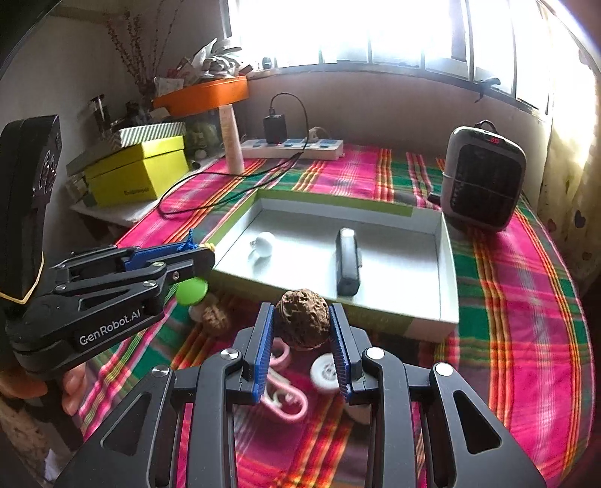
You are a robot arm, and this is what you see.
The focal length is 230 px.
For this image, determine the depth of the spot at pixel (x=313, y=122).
587 mm
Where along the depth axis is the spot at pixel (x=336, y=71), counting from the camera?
471 mm
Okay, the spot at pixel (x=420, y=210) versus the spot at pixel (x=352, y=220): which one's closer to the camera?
The spot at pixel (x=420, y=210)
